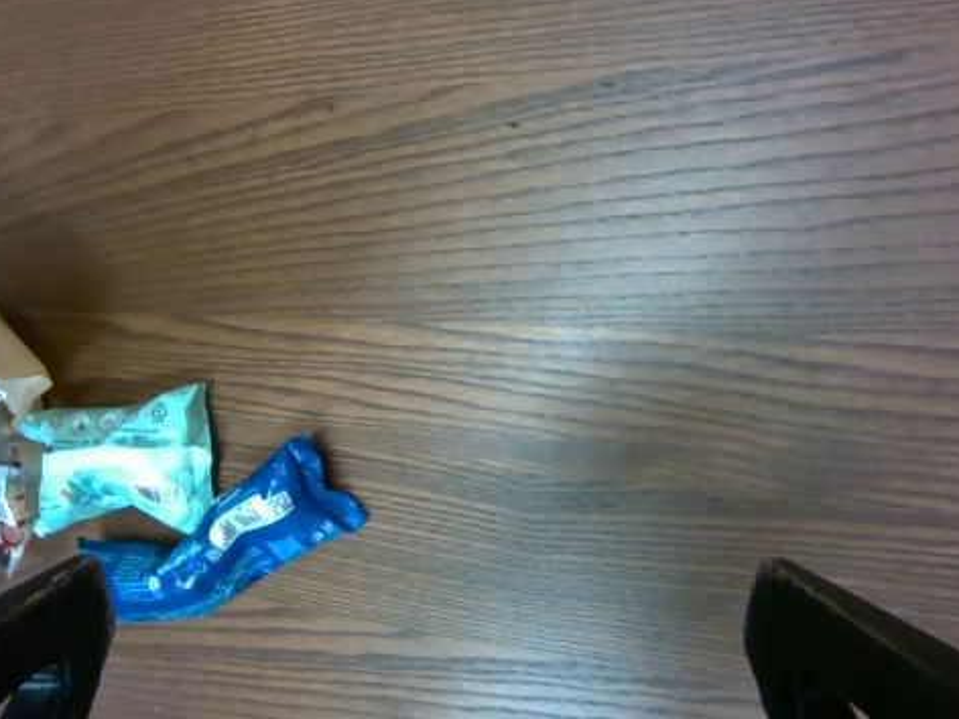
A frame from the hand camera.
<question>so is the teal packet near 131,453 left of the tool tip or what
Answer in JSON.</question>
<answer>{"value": true}</answer>
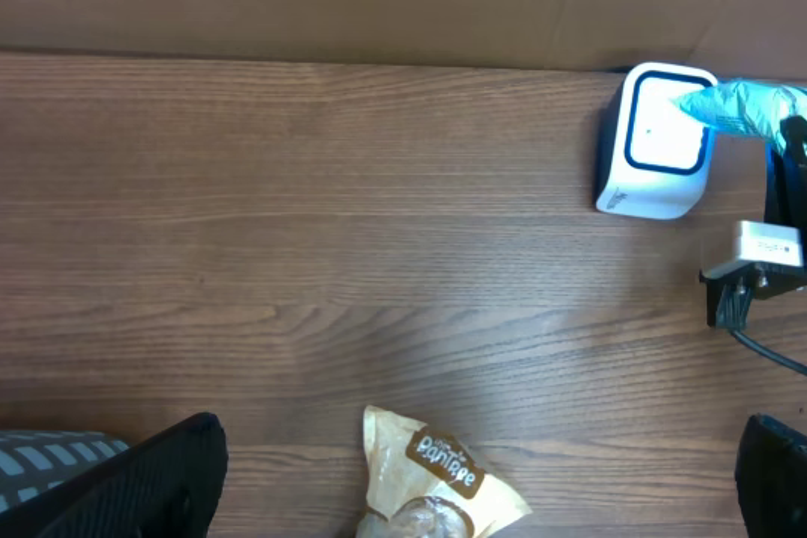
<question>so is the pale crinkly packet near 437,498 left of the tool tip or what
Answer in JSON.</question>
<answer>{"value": true}</answer>
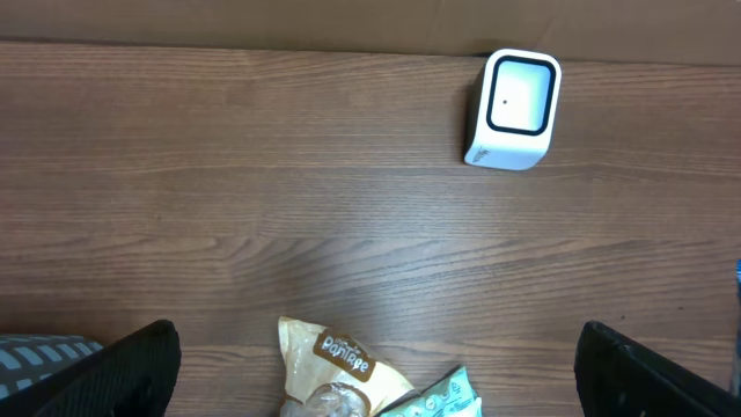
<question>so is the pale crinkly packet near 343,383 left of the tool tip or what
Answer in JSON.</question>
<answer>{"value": true}</answer>
